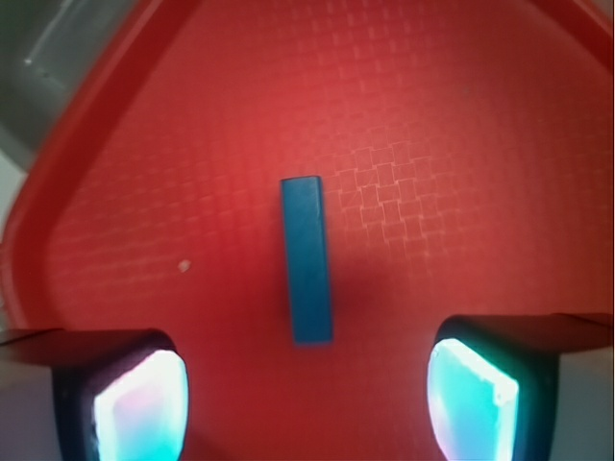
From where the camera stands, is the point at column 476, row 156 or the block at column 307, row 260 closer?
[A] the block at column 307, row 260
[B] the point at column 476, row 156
A
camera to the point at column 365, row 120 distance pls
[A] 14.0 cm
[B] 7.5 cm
A
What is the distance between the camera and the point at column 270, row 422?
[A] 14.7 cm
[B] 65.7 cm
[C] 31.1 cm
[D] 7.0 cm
A
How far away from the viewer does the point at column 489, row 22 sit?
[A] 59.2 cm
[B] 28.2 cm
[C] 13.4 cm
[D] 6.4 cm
C
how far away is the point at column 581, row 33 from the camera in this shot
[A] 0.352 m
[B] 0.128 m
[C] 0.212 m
B
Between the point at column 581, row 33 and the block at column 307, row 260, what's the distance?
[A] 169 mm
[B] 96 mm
A
